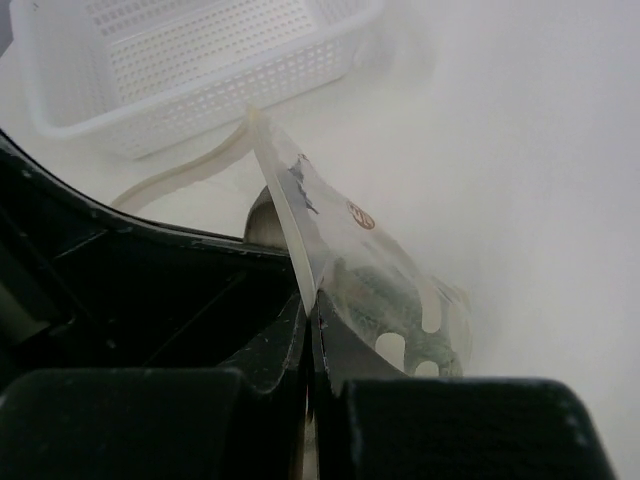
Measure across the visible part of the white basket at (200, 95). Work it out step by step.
Real size ~ 31.2 cm
Opposite edges: (24, 79), (336, 79)
Apparent size = 336 - 24 = 312 px
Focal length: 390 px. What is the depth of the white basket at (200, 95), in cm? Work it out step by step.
Distance = focal length * real size / apparent size = 390 * 31.2 / 312 = 39.0 cm
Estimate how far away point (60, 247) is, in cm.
10.7
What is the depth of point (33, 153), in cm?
47.0
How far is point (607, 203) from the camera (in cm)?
37.3
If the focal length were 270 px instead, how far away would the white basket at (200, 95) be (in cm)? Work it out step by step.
Distance = focal length * real size / apparent size = 270 * 31.2 / 312 = 27.0 cm
